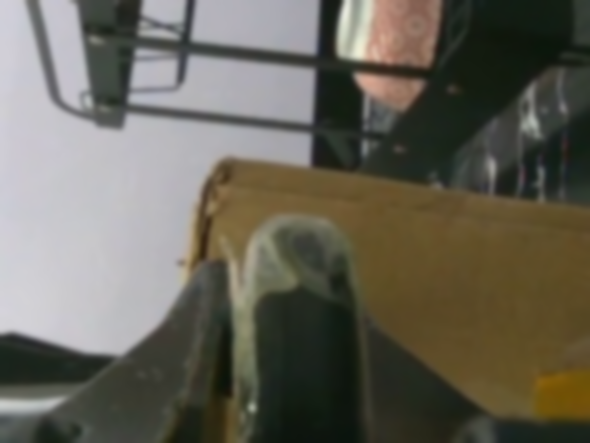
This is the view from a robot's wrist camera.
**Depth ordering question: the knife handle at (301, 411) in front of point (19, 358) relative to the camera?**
Yes.

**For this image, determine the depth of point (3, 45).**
867 millimetres.

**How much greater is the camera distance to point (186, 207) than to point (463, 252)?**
661 millimetres.

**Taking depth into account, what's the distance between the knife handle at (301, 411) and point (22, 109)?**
857 millimetres.

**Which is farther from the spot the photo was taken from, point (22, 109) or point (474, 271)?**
Point (22, 109).

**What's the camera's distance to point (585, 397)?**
215 millimetres.

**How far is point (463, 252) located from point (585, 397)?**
51 millimetres.

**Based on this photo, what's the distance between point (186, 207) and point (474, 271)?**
683 millimetres.

